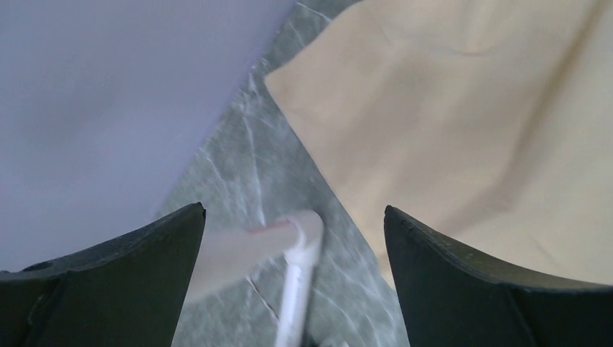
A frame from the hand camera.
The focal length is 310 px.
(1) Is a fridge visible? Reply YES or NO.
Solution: NO.
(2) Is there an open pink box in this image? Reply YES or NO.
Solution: NO.
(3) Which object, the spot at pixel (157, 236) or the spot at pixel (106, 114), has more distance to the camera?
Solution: The spot at pixel (106, 114).
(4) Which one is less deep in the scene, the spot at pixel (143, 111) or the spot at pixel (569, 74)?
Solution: The spot at pixel (569, 74).
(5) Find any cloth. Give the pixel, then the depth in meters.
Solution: (470, 108), 0.238 m
